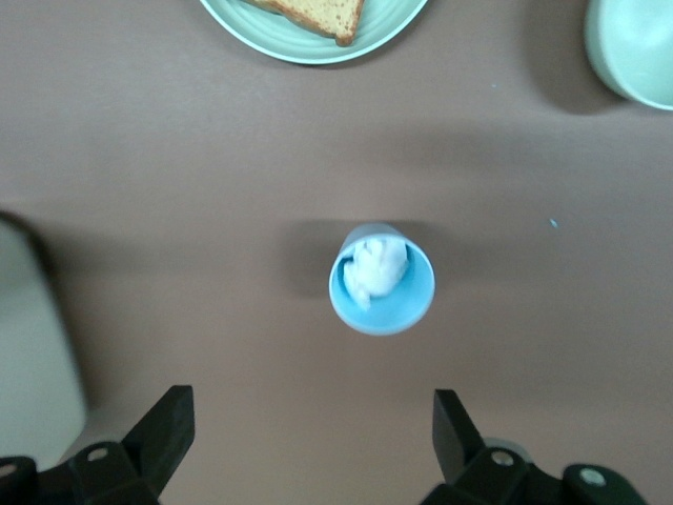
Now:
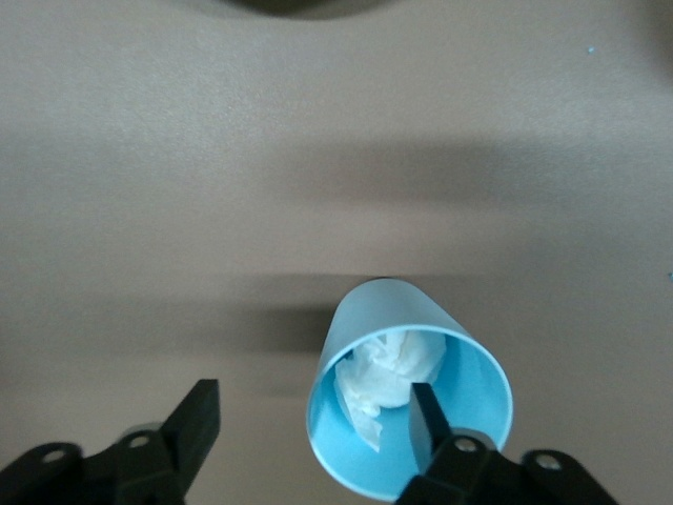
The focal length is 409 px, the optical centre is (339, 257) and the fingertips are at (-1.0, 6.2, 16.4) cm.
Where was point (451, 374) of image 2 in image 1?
[410, 274]
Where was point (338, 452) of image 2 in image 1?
[347, 310]
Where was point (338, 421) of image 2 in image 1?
[346, 297]
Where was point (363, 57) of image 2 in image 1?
[360, 89]
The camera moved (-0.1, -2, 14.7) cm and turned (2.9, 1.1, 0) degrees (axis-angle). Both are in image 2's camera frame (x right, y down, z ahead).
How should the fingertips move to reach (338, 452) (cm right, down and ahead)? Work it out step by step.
In image 1: (347, 310)
Lens distortion: small
Without the rotation = (347, 310) rotated by (-2.9, -1.1, 0) degrees = (339, 331)
Shift in y = 331 - 452 = -121 px
Pixels from centre = 331 - 257 = 74 px
Depth = (focal length × move down - pixels from centre × move ahead) / shift = (409 × (-2) - 74 × 14.7) / (-121) = (-818 - 1087.8) / (-121) = -1905.8 / (-121) = 15.8 cm
Right of the camera = (x - centre x) × depth / focal length = (338 - 339) × 15.8 / 409 = 0.0 cm
Down from the camera = (y - centre y) × depth / focal length = (452 - 257) × 15.8 / 409 = 7.5 cm
Offset = (right, down, depth) - fingertips = (0.0, 7.5, 15.8) - (-1.0, 6.2, 16.4) = (1.0, 1.3, -0.6) cm
Would closing now pinch that exact spot? maybe
